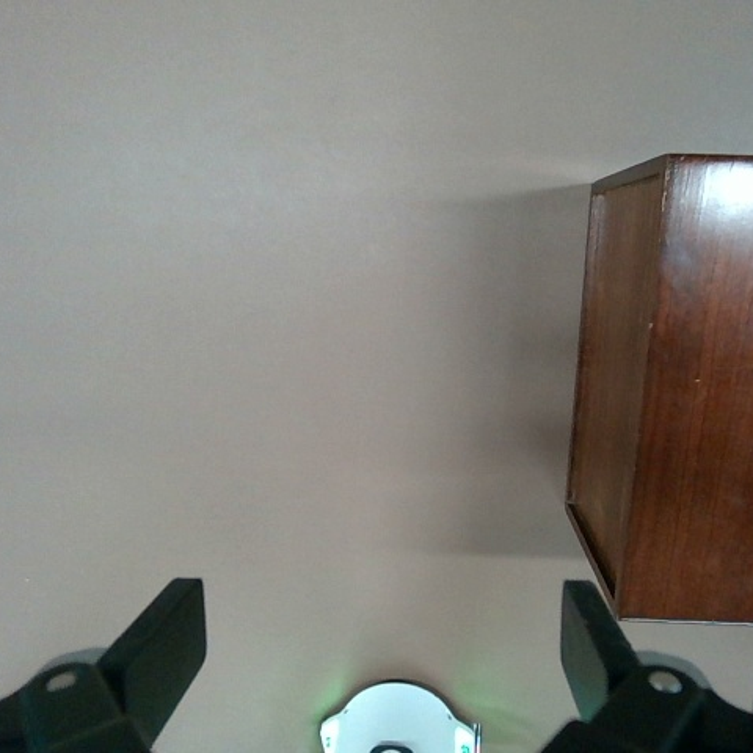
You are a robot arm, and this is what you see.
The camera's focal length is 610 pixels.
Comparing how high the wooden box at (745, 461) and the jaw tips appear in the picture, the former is higher.
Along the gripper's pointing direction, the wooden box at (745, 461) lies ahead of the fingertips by 27.1cm.
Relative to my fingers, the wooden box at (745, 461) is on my right.
